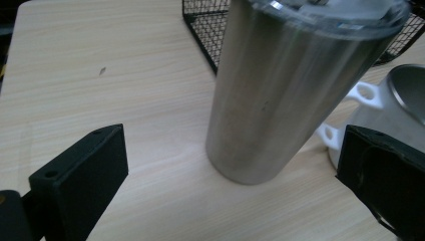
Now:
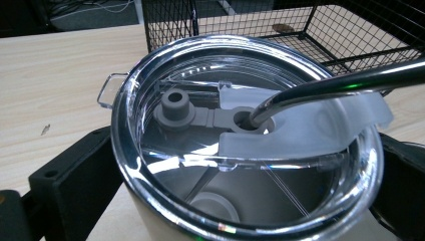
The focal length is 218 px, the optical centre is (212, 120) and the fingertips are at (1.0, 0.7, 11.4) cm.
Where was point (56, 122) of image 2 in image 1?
[110, 65]
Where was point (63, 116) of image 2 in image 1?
[115, 62]
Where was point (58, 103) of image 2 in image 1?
[109, 52]
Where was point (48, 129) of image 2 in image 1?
[104, 70]
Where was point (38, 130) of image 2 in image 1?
[96, 71]
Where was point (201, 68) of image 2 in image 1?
out of view
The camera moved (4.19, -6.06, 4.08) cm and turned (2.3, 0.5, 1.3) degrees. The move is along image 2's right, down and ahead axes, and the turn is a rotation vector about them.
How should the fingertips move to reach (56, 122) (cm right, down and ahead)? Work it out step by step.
Match in image 1: (110, 65)
Lens distortion: small
Corrected for the turn = (110, 65) rotated by (-2.3, -0.5, -1.3) degrees = (107, 76)
Disparity in x = 107 - 56 = 51 px
Pixels from centre = 107 - 212 = -105 px
Depth = (focal length * move right - pixels from centre * move ahead) / disparity = (218 * 4.19 - (-105) * 4.08) / 51 = (913.42 - (-428.4)) / 51 = 1341.82 / 51 = 26.3 cm
Right of the camera ~ -19.0 cm
Down from the camera ~ 0.2 cm
From the fingertips = (right, down, depth) - fingertips = (-19.0, 0.2, 26.3) - (1.0, 0.7, 11.4) = (-20.0, -0.5, 14.9) cm
Would the fingertips close on that exact spot? no
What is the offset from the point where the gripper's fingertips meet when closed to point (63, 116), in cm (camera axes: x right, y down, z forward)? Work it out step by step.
Match in image 1: (115, 62)
Lens distortion: small
Corrected for the turn = (115, 62) rotated by (-2.3, -0.5, -1.3) degrees = (112, 73)
Disparity in x = 112 - 63 = 49 px
Pixels from centre = 112 - 212 = -100 px
Depth = (focal length * move right - pixels from centre * move ahead) / disparity = (218 * 4.19 - (-100) * 4.08) / 49 = (913.42 - (-408)) / 49 = 1321.42 / 49 = 27.0 cm
Right of the camera ~ -18.7 cm
Down from the camera ~ -0.5 cm
From the fingertips = (right, down, depth) - fingertips = (-18.7, -0.5, 27.0) - (1.0, 0.7, 11.4) = (-19.7, -1.2, 15.6) cm
Would the fingertips close on that exact spot? no
